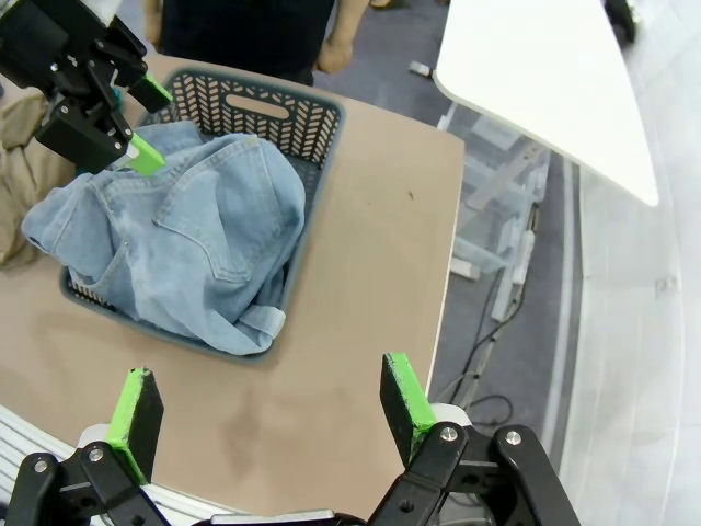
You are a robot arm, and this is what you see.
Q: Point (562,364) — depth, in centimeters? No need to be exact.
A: approx. 147 centimeters
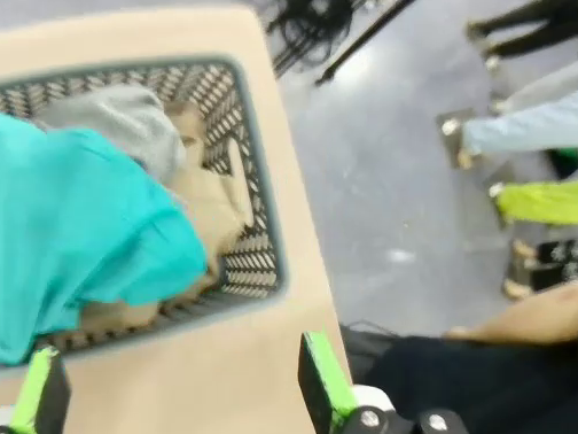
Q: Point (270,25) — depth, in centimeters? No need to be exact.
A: approx. 154 centimeters
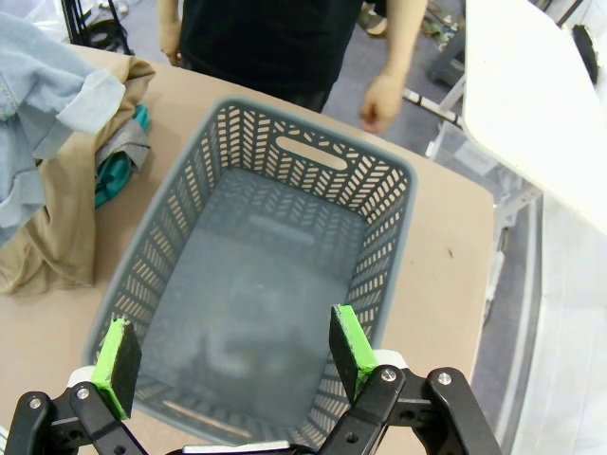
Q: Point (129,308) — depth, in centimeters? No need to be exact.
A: approx. 29 centimeters
